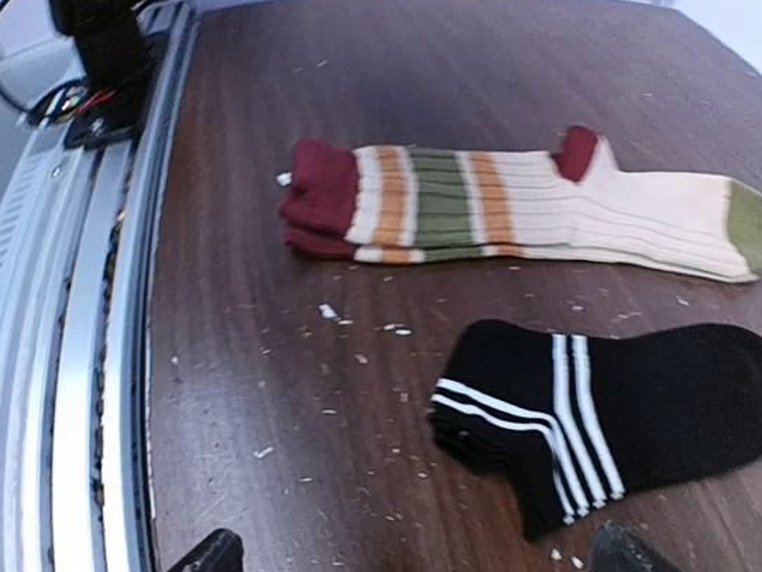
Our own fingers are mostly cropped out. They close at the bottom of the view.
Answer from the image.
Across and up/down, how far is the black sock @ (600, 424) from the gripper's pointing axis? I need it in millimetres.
82 mm right and 41 mm down.
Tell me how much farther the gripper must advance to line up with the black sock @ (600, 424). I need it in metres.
0.096 m.
